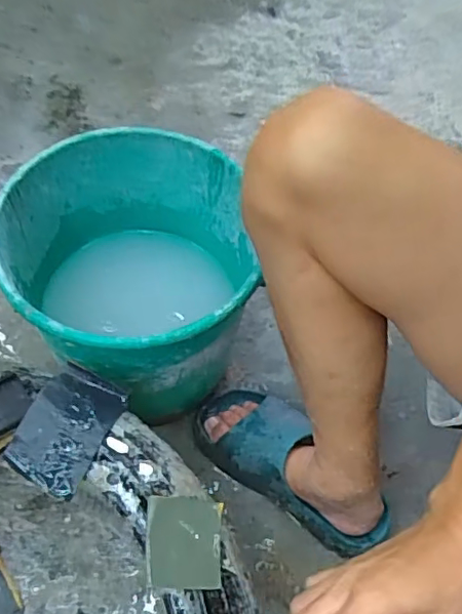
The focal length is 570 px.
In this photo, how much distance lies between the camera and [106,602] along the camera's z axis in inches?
23.87

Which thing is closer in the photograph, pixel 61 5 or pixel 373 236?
pixel 373 236

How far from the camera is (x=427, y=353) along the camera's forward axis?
0.479 metres

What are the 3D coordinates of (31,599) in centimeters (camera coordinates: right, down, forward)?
(-22.2, 32.7, 59.6)

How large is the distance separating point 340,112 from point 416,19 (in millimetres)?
991

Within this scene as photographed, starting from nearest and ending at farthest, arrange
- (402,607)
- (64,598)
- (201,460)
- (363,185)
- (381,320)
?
1. (402,607)
2. (363,185)
3. (381,320)
4. (64,598)
5. (201,460)

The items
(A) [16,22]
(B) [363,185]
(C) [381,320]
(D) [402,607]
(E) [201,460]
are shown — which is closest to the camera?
(D) [402,607]

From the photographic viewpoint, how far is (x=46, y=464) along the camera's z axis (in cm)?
46.9

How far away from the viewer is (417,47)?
1192mm

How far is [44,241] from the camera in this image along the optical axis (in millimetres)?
677

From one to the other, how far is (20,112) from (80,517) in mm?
724

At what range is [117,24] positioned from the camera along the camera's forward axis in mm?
1163

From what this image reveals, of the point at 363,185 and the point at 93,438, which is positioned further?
the point at 93,438

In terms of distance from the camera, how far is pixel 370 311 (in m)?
0.463

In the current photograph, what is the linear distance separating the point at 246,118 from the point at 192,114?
0.319ft

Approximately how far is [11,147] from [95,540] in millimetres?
675

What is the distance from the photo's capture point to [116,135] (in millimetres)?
646

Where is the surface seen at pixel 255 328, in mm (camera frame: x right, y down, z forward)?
(34, 35, 820)

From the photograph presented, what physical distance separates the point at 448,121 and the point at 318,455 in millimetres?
744

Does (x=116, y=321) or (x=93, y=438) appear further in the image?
(x=116, y=321)

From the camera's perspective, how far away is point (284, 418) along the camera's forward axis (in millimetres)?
681

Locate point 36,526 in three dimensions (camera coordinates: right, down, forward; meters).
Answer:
(-0.231, 0.263, 0.646)

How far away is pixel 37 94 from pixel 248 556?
870 millimetres
